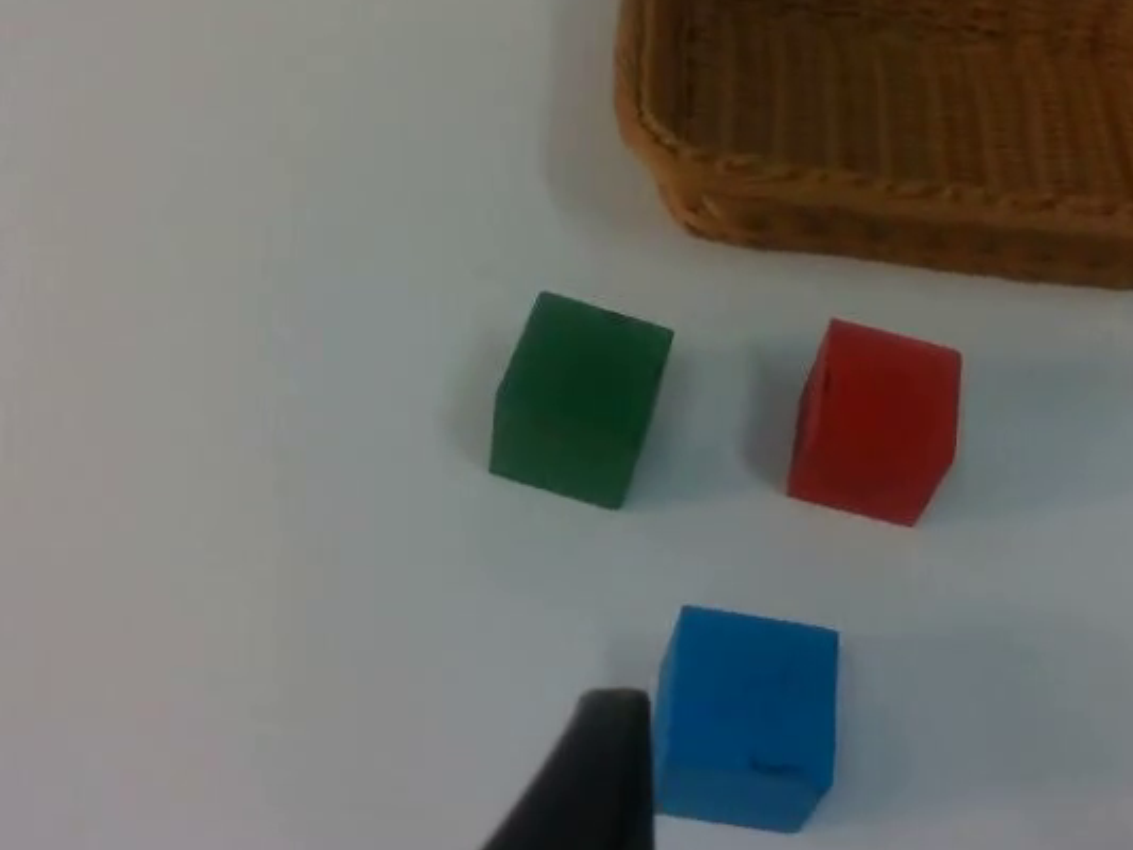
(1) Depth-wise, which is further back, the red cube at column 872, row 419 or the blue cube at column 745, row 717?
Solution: The red cube
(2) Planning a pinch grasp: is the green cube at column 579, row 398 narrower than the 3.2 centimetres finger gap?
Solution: Nope
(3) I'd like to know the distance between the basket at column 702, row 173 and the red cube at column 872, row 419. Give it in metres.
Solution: 0.112 metres
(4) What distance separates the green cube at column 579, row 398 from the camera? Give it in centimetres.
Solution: 43.2 centimetres
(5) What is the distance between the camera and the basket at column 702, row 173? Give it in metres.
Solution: 0.479 metres
